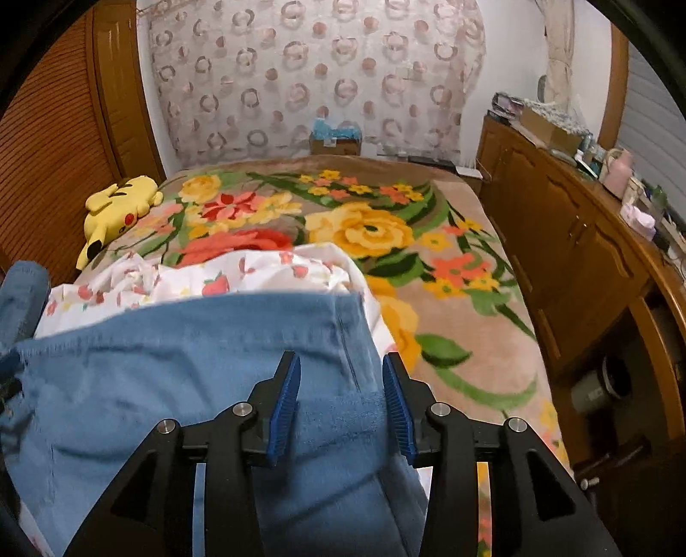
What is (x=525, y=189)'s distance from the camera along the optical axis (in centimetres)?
100.0

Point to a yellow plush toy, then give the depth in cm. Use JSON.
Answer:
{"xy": [116, 210], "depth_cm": 74.1}

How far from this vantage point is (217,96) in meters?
1.324

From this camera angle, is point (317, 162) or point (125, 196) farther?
point (317, 162)

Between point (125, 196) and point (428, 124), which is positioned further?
point (428, 124)

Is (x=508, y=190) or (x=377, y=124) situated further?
(x=377, y=124)

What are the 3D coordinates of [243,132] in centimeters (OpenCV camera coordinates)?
(-61.2, -113.5, 153.0)

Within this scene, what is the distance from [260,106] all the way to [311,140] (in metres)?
0.432

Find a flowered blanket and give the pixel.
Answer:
[386, 232]

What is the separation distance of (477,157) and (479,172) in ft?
0.390

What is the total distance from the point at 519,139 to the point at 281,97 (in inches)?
55.18

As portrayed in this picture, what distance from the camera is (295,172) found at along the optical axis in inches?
43.46

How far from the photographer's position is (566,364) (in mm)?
741

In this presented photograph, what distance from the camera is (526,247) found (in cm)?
104.9

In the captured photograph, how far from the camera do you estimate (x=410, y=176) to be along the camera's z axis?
108.3 centimetres

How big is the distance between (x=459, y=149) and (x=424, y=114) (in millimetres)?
347

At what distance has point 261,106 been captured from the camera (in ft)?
4.585

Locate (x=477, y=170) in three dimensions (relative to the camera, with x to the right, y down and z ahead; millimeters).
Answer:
(962, -875, 1517)

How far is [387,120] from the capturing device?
143.2cm
